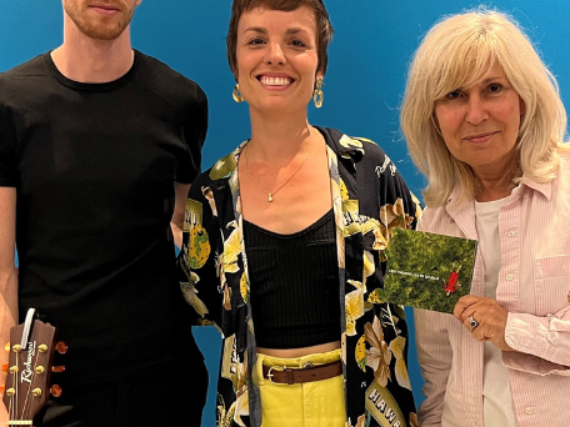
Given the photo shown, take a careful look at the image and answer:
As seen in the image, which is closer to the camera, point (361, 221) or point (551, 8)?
point (361, 221)

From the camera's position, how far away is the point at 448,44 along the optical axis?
1546 millimetres

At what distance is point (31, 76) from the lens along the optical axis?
196cm

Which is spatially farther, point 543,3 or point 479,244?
point 543,3

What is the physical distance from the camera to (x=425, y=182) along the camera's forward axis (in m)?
2.69

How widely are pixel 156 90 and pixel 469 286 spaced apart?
1037 millimetres

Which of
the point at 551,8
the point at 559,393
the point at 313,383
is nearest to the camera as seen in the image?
the point at 559,393

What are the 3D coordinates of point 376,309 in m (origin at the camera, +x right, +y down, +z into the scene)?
(0.24, 0.25, 1.85)

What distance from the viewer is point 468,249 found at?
4.90 ft

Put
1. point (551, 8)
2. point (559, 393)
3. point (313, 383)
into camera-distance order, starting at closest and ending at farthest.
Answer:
point (559, 393), point (313, 383), point (551, 8)

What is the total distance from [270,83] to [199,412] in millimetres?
959

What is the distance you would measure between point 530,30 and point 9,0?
183cm

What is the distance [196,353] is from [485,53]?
1.18 m

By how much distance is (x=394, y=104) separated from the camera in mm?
2589

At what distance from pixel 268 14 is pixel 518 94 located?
2.24 ft

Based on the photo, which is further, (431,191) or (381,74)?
(381,74)

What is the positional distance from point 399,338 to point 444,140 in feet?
1.83

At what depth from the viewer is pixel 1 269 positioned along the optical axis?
193 centimetres

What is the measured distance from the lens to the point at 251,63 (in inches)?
72.8

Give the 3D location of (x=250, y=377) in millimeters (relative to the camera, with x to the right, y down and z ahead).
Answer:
(-82, 407, 1804)

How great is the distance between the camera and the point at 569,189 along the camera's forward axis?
1517 mm

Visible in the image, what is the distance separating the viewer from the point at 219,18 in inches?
102

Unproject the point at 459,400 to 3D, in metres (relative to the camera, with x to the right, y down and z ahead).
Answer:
(0.39, 0.42, 1.60)
